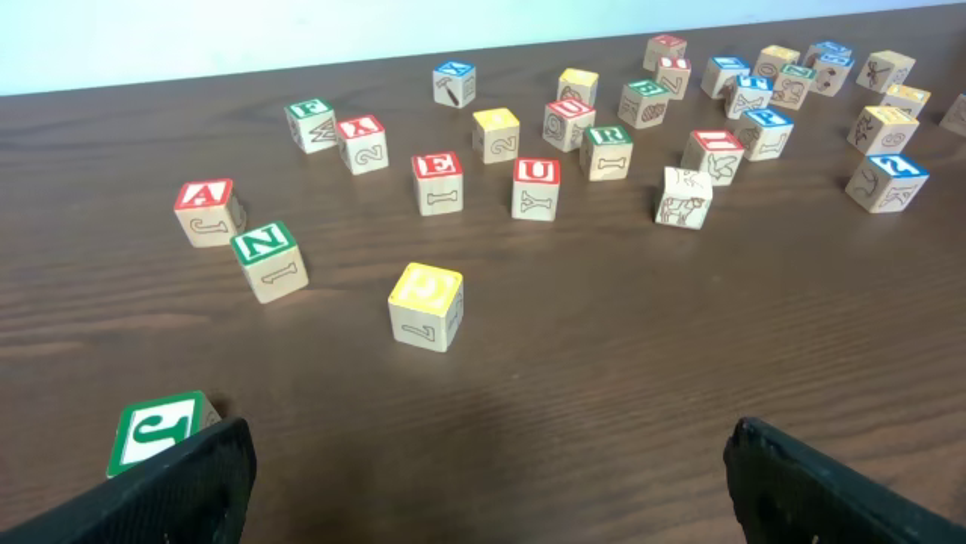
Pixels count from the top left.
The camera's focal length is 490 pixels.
Q: In a straight line, how far is the green-faced cube at pixel (x=159, y=422) from the fingertips?
A: 16.0 centimeters
Q: Distance from the end of the fingers to the yellow block at pixel (x=427, y=286), please.
A: 15.7 centimeters
